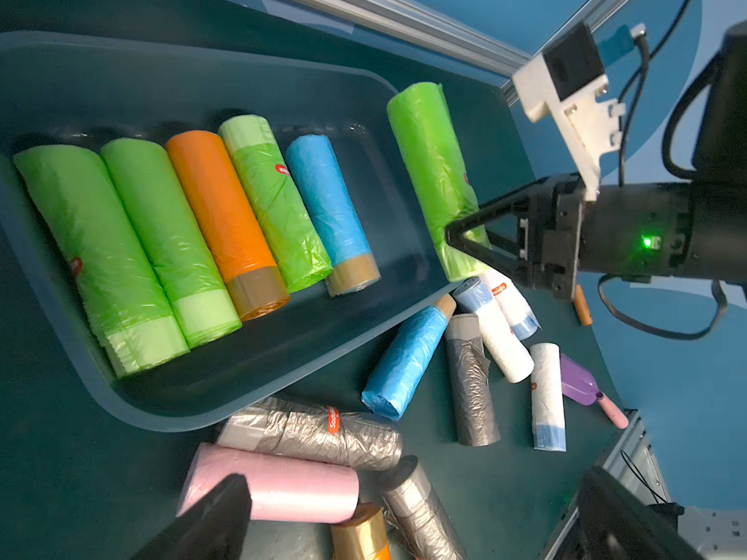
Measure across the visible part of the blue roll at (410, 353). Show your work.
Real size: about 4.3 cm
Endpoints: (391, 344), (428, 363)
Size in the image = sqrt((428 - 391)^2 + (363 - 344)^2) = 42 px
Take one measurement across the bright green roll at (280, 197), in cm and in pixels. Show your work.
Real size: about 4.1 cm
Endpoints: (253, 209), (298, 190)
Size in the image = sqrt((298 - 253)^2 + (209 - 190)^2) = 49 px
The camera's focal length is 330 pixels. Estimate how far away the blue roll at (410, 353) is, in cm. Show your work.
Distance from the camera = focal length * real size / size in the image = 330 * 4.3 / 42 = 33.8 cm
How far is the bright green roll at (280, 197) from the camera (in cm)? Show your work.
Distance from the camera = focal length * real size / size in the image = 330 * 4.1 / 49 = 27.6 cm
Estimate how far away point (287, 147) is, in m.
0.348
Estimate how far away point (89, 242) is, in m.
0.209
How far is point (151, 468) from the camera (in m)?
0.230
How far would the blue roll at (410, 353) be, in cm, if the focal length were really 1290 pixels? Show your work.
Distance from the camera = focal length * real size / size in the image = 1290 * 4.3 / 42 = 132.1 cm
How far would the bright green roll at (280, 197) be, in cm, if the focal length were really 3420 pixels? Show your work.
Distance from the camera = focal length * real size / size in the image = 3420 * 4.1 / 49 = 286.2 cm
